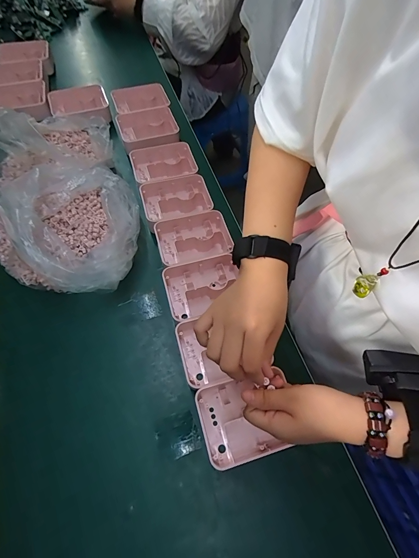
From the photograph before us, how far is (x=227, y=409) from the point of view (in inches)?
16.20

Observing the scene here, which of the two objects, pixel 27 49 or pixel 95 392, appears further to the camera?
pixel 27 49

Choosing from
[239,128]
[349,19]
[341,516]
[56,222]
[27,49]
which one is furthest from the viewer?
[239,128]

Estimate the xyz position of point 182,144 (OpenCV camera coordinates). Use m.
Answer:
(-0.058, -0.291, 0.620)

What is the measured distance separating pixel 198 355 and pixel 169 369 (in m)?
0.05

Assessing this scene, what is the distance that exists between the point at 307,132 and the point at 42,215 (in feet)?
1.52

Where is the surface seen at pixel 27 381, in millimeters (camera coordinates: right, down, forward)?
(-278, 157, 438)

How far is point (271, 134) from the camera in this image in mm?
305

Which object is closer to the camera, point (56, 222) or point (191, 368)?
point (191, 368)

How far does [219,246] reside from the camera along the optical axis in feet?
1.77

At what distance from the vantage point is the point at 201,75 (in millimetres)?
1000

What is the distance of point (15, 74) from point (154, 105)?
34.3 centimetres

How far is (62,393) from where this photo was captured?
0.44 meters

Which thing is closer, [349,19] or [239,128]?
[349,19]

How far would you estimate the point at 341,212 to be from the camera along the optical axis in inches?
10.23

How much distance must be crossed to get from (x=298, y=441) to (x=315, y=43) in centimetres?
33.9

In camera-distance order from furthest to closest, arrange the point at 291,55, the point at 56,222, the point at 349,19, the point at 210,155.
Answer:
the point at 210,155
the point at 56,222
the point at 291,55
the point at 349,19

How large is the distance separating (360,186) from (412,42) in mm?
87

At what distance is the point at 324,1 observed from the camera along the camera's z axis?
20.9 centimetres

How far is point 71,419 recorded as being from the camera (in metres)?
0.43

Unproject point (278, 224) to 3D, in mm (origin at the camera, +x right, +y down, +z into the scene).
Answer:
(73, -58, 304)

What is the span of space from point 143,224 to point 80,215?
0.372 ft

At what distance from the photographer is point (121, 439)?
0.41 m
